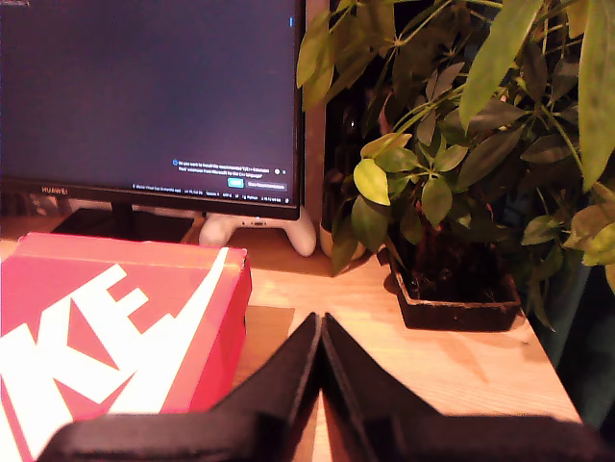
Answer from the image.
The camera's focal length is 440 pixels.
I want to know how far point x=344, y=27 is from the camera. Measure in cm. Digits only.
41.2
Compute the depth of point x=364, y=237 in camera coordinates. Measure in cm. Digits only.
44.9
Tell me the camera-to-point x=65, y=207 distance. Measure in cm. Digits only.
67.1
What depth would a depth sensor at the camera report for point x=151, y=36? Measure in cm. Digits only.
40.0
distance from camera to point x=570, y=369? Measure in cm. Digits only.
69.2
